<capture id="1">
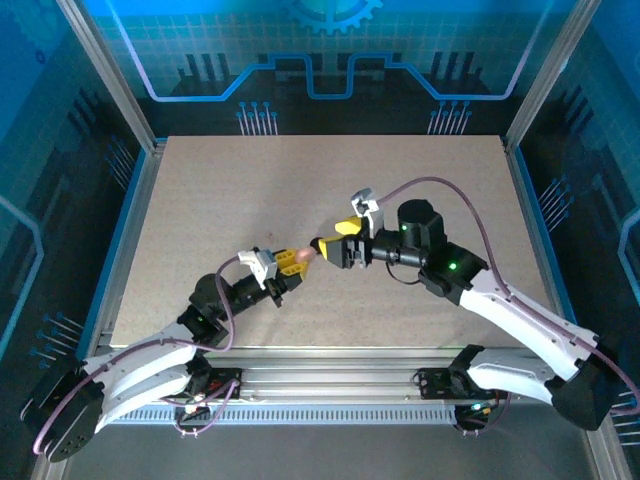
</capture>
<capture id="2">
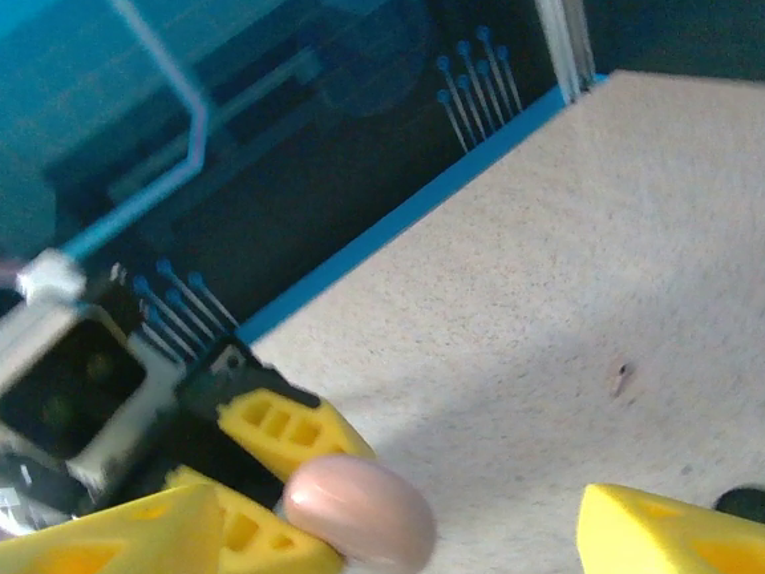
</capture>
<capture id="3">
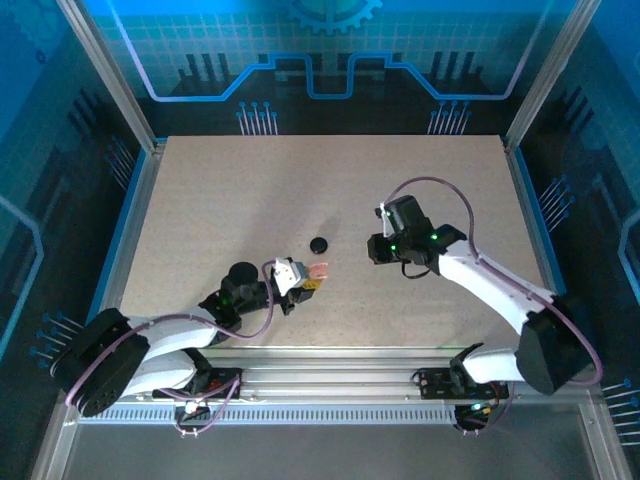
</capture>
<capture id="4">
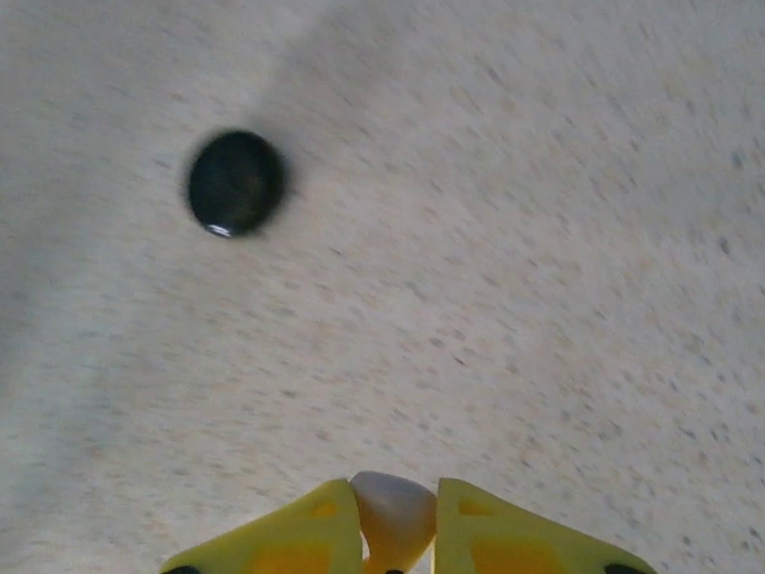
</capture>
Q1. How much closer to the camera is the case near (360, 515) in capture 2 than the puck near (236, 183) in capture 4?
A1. 3.1 inches

